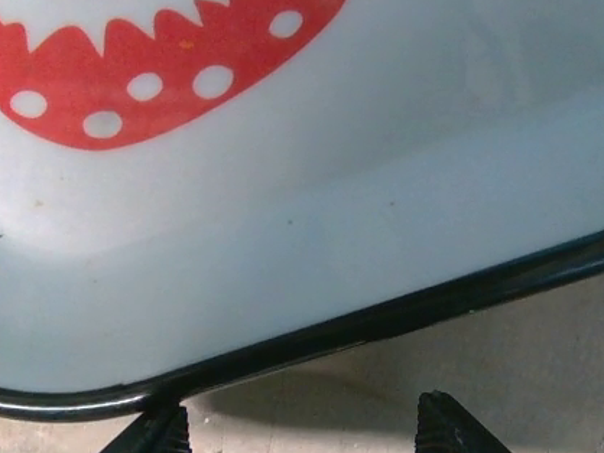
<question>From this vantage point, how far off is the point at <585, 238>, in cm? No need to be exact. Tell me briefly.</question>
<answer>8 centimetres or so.</answer>
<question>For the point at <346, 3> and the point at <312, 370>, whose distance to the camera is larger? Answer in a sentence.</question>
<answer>That would be the point at <312, 370>.</answer>
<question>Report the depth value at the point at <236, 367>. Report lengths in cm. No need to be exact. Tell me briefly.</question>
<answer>9 centimetres from the camera.</answer>
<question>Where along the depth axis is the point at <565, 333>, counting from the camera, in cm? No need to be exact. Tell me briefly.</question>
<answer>Maybe 10 centimetres.</answer>
